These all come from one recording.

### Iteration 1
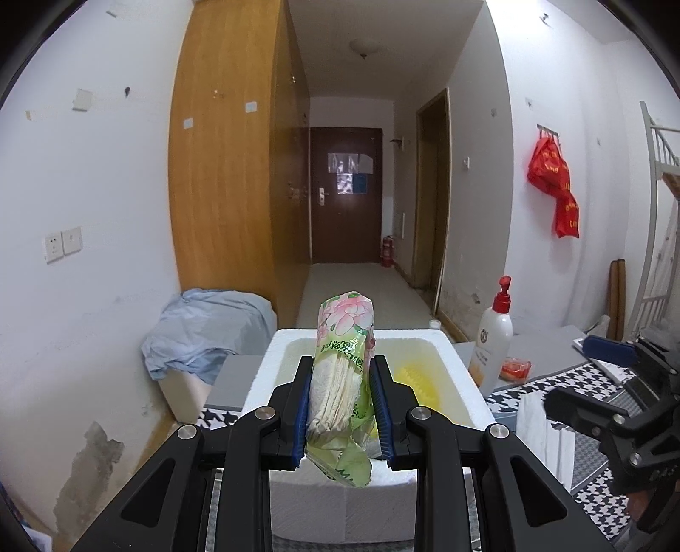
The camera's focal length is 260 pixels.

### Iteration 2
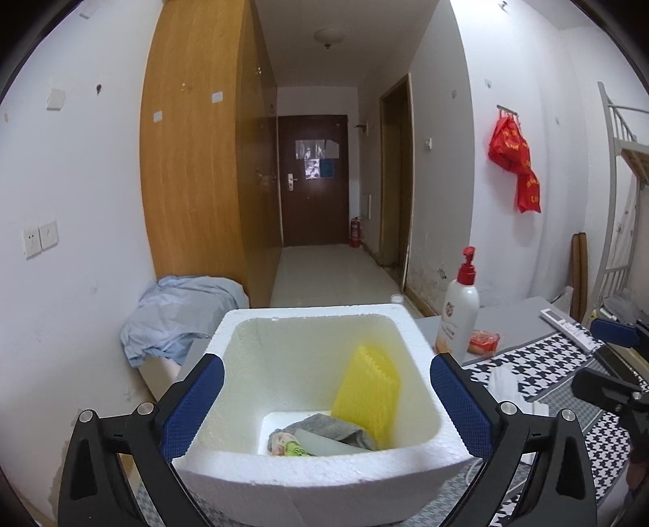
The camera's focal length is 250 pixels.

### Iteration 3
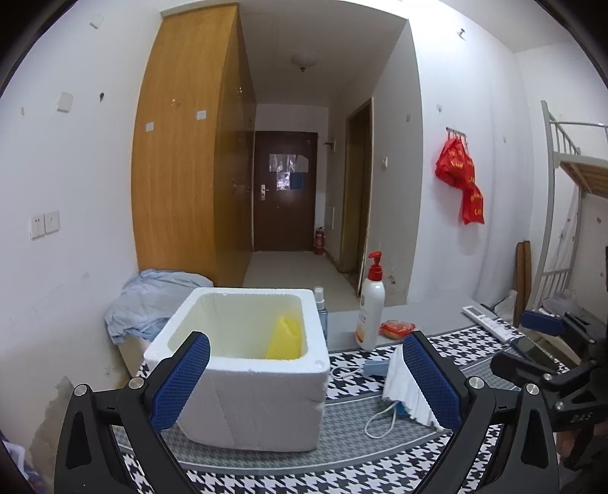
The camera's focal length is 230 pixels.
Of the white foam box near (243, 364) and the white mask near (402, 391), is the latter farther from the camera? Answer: Yes
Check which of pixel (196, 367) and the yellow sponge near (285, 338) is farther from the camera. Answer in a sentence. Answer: Of pixel (196, 367) and the yellow sponge near (285, 338), the one farther from the camera is the yellow sponge near (285, 338).
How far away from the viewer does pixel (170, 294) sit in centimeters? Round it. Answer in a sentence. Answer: From the viewpoint of this photo, pixel (170, 294) is 112cm away.
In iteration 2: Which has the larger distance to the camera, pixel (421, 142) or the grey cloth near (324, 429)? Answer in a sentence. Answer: When pixel (421, 142) and the grey cloth near (324, 429) are compared by camera distance, the farther is pixel (421, 142).
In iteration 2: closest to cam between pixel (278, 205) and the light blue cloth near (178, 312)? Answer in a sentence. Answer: Of pixel (278, 205) and the light blue cloth near (178, 312), the one in front from the camera's view is the light blue cloth near (178, 312).
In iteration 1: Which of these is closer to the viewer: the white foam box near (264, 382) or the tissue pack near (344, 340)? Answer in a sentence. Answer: Looking at the white foam box near (264, 382) and the tissue pack near (344, 340), the camera sits closer to the tissue pack.
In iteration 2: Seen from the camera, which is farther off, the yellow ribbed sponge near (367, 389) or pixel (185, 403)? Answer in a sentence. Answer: Between the yellow ribbed sponge near (367, 389) and pixel (185, 403), the object deeper in the scene is the yellow ribbed sponge near (367, 389).
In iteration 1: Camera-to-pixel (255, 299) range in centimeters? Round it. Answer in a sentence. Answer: The distance between the lens and pixel (255, 299) is 129cm.
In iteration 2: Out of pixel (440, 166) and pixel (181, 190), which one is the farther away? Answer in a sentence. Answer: Depth comparison of pixel (440, 166) and pixel (181, 190): the farther is pixel (440, 166).
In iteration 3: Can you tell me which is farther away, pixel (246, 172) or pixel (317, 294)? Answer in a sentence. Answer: Looking at pixel (246, 172) and pixel (317, 294), the one further back is pixel (246, 172).
